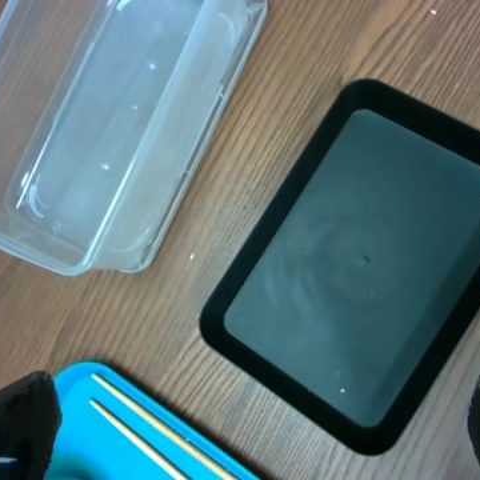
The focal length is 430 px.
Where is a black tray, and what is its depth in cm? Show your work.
Position in the image: (418, 206)
Edges: (284, 399), (459, 123)
Size in pixels = sqrt((459 - 284)^2 + (399 - 123)^2) = 327 px
Actual size: about 28.0 cm
Depth = focal length * actual size / size in pixels = 430 * 28.0 / 327 = 36.8 cm
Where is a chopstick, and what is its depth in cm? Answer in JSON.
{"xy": [110, 387], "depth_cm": 41.5}
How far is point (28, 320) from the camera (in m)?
0.452
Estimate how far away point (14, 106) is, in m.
0.428
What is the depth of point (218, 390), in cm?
40.1
